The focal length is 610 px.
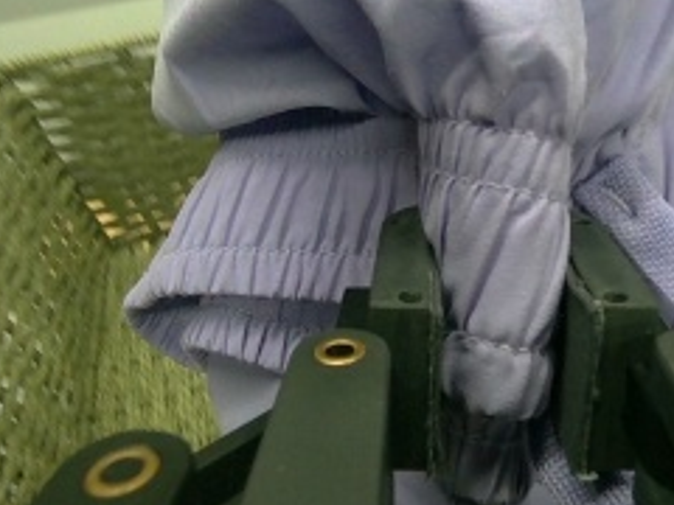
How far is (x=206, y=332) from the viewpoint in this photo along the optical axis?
0.403 ft

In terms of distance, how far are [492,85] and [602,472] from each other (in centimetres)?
5.5

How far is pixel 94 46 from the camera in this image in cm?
28.8

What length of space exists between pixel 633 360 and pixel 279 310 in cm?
6.4

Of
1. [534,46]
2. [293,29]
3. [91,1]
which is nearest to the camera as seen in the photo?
[534,46]

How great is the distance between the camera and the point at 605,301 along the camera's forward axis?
7.2 centimetres

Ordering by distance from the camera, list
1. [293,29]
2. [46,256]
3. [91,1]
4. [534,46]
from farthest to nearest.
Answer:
1. [91,1]
2. [46,256]
3. [293,29]
4. [534,46]

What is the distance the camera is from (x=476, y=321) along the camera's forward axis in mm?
83

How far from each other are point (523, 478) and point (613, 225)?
0.045 m

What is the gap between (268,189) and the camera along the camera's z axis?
4.60 inches

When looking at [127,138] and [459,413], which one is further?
[127,138]

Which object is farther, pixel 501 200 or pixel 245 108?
pixel 245 108

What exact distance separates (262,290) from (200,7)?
0.155 feet

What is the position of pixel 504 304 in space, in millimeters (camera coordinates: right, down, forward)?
(23, 7, 81)

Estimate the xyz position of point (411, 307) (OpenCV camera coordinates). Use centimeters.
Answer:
(0.9, 0.7, 7.5)

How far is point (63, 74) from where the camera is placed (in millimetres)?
293

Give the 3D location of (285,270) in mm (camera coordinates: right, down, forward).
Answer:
(-9, 3, 108)

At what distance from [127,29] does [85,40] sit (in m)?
0.083

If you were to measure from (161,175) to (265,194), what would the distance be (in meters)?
0.236

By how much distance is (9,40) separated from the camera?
1.233m

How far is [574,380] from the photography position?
0.079 m

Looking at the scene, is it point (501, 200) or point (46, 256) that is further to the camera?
point (46, 256)

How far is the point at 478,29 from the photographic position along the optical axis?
0.246 feet
